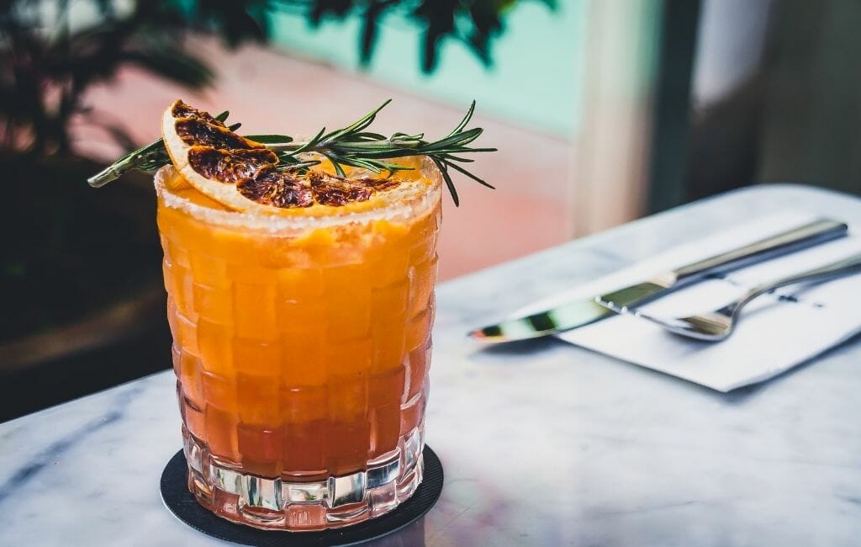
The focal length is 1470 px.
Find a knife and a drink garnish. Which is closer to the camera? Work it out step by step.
Knife: pixel (657, 284), depth ≈ 59.4 cm
Drink garnish: pixel (291, 159), depth ≈ 46.3 cm
Depths: 46.3 < 59.4
Closer: drink garnish
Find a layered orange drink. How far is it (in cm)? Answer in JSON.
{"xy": [296, 326], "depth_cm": 43.0}
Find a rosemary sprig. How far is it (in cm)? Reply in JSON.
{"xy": [339, 151], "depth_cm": 47.2}
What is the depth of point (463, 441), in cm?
49.6
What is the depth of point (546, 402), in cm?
52.1
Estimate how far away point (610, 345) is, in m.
0.56
